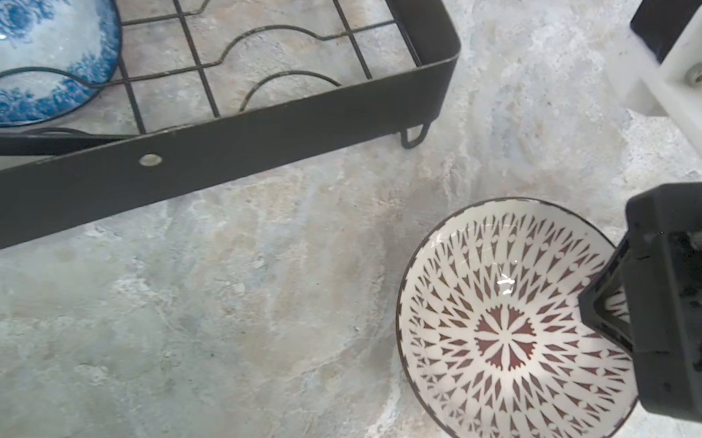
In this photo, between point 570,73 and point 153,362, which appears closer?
point 153,362

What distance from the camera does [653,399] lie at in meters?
0.12

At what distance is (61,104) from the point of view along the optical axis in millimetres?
272

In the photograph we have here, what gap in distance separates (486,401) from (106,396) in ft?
0.60

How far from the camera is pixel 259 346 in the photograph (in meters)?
0.24

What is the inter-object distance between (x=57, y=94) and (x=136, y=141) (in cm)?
10.2

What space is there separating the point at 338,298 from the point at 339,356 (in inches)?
1.17

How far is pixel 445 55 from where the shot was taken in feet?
0.81

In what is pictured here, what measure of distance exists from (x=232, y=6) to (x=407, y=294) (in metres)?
0.22

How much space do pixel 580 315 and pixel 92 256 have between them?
0.26m

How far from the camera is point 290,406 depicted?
0.23 meters

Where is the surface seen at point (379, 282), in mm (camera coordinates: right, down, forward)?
(18, 35, 260)

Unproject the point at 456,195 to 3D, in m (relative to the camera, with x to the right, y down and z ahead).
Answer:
(0.068, -0.014, 0.283)

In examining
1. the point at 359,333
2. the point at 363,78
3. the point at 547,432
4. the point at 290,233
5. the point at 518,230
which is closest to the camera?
the point at 547,432

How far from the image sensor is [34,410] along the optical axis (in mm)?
230

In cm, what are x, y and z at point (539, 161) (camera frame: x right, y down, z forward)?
(13.0, -3.6, 29.6)

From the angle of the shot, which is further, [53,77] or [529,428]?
[53,77]

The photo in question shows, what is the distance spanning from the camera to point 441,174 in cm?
28.8

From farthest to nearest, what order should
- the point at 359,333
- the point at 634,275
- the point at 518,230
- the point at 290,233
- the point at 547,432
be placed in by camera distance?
the point at 290,233
the point at 359,333
the point at 518,230
the point at 547,432
the point at 634,275

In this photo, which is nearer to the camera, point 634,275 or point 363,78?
point 634,275

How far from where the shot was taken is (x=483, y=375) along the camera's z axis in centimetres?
22.6

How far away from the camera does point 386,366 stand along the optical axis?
9.52 inches

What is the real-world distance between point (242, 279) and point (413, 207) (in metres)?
0.11
